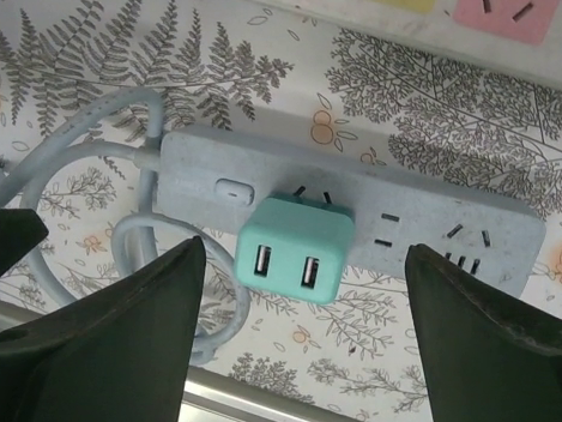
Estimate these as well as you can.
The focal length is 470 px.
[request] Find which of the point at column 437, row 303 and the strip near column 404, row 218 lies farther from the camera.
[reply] strip near column 404, row 218
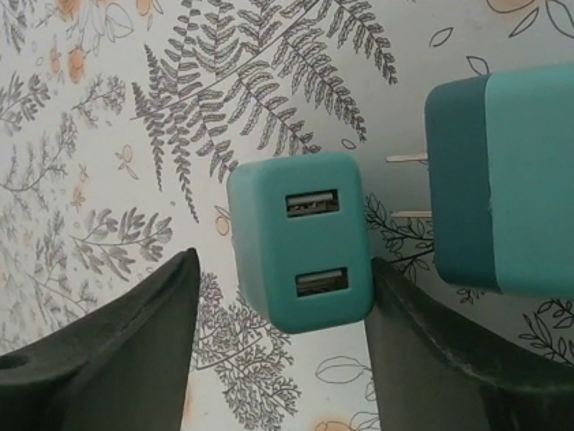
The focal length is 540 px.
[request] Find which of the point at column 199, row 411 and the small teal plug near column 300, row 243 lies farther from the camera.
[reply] point at column 199, row 411
